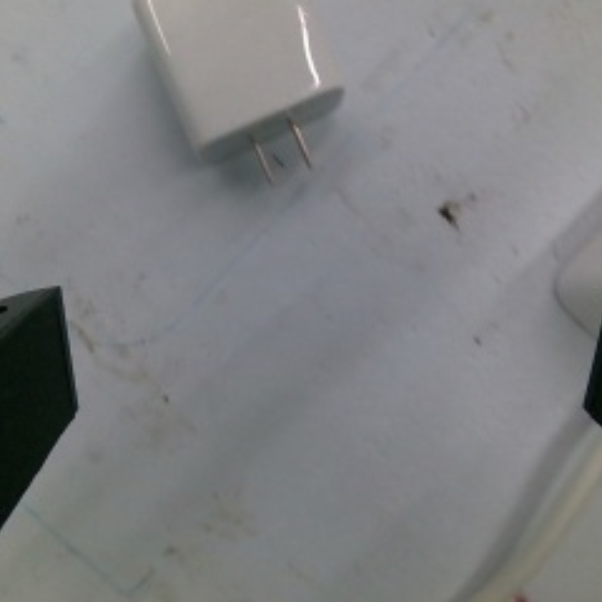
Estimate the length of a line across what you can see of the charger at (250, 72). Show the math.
Actual span ≈ 4.5 cm
Opposite edges: (173, 104), (324, 42)
Apparent span = √((324 − 173)² + (104 − 42)²) = 163 px
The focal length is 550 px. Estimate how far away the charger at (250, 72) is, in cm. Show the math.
Distance from the camera = focal length × actual span ÷ apparent span = 550 × 4.5 ÷ 163 = 15.2 cm
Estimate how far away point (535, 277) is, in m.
0.179
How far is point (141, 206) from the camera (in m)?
0.179
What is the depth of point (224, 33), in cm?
14.8
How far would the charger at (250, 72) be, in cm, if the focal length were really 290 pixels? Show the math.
Distance from the camera = focal length × actual span ÷ apparent span = 290 × 4.5 ÷ 163 = 8.0 cm
